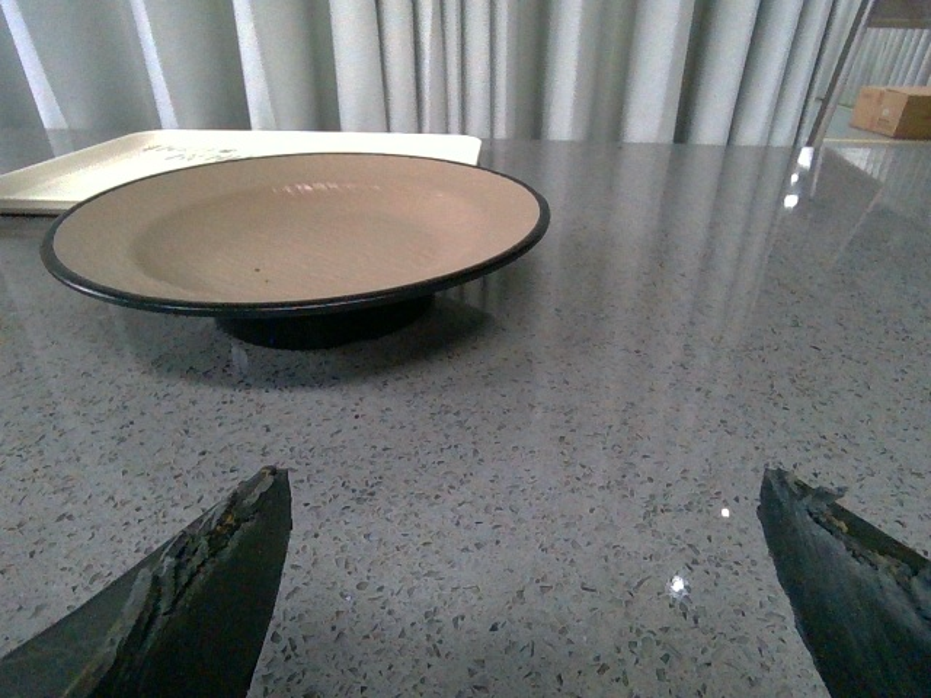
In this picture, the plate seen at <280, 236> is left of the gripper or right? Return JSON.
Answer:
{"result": "left"}
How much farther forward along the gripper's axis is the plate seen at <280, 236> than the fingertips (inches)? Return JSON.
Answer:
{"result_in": 9.4}
